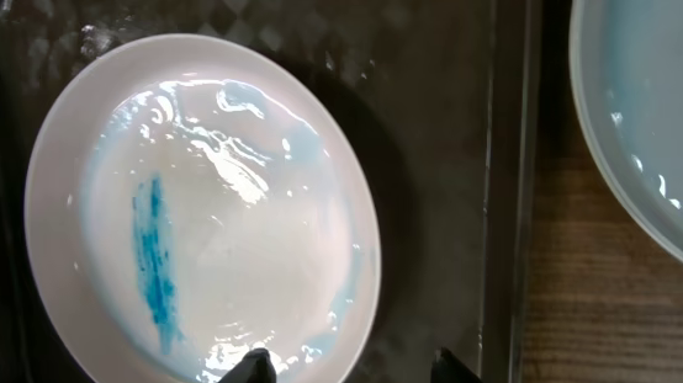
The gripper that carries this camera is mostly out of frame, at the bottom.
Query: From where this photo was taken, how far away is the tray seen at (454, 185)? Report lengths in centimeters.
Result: 16.8 cm
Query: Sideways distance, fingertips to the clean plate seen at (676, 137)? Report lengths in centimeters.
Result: right: 11.2 cm
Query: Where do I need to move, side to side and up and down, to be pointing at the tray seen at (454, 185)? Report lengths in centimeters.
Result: right: 4.3 cm and up: 1.5 cm
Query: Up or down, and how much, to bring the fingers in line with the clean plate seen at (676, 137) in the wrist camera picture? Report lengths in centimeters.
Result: up: 4.0 cm
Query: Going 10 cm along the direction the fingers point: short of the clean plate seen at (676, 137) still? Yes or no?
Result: no
